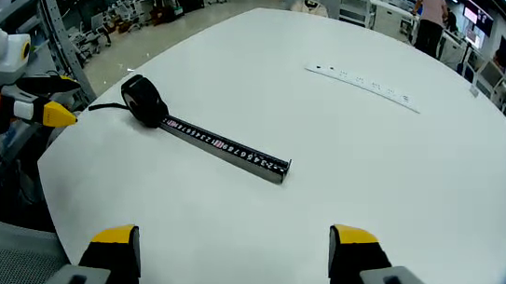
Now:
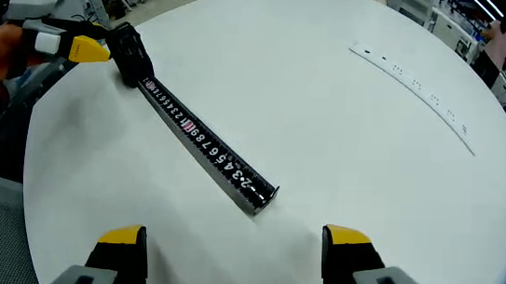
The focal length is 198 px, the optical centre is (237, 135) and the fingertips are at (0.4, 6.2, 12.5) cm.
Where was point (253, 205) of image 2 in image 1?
[280, 174]
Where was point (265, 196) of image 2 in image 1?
[284, 168]
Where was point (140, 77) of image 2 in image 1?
[160, 119]
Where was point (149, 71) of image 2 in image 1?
[165, 113]
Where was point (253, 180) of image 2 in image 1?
[274, 162]
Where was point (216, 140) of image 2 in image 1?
[242, 147]
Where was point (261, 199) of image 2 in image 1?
[281, 170]
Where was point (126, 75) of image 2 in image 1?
[146, 120]
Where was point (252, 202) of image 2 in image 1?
[276, 172]
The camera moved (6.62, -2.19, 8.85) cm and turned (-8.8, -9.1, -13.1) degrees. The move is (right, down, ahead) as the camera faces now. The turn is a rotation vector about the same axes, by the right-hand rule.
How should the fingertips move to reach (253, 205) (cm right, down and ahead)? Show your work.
Match in image 1: (280, 174)
Lens distortion: small
Without the rotation = (280, 174) rotated by (8.8, 9.1, 13.1) degrees = (306, 157)
Disparity in x = 306 − 253 = 53 px
Pixels from centre = 306 − 237 = 69 px
Depth = (focal length × move right − pixels from centre × move ahead) ÷ disparity = (198 × 6.62 − 69 × 8.85) ÷ 53 = (1310.76 − 610.65) ÷ 53 = 700.11 ÷ 53 = 13.2 cm
Right of the camera ≈ 1.1 cm
Down from the camera ≈ 4.9 cm
Offset = (right, down, depth) − fingertips = (1.1, 4.9, 13.2) − (0.4, 6.2, 12.5) = (0.7, -1.3, 0.7) cm
Would the fingertips close on that exact spot? maybe
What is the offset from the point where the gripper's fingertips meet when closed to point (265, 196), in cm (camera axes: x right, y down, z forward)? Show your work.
Match in image 1: (284, 168)
Lens distortion: small
Without the rotation = (284, 168) rotated by (8.8, 9.1, 13.1) degrees = (312, 152)
Disparity in x = 312 − 265 = 47 px
Pixels from centre = 312 − 237 = 75 px
Depth = (focal length × move right − pixels from centre × move ahead) ÷ disparity = (198 × 6.62 − 75 × 8.85) ÷ 47 = (1310.76 − 663.75) ÷ 47 = 647.01 ÷ 47 = 13.8 cm
Right of the camera ≈ 2.0 cm
Down from the camera ≈ 4.5 cm
Offset = (right, down, depth) − fingertips = (2.0, 4.5, 13.8) − (0.4, 6.2, 12.5) = (1.6, -1.7, 1.3) cm
Would the fingertips close on that exact spot? maybe
